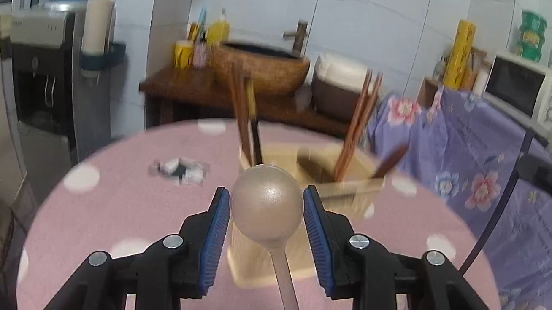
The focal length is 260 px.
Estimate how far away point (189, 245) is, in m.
0.079
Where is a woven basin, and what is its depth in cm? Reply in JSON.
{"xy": [279, 71], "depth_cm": 83.9}
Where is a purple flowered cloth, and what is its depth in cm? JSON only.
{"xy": [464, 145], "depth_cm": 83.9}
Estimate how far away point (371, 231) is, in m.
0.387
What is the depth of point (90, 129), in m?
0.795
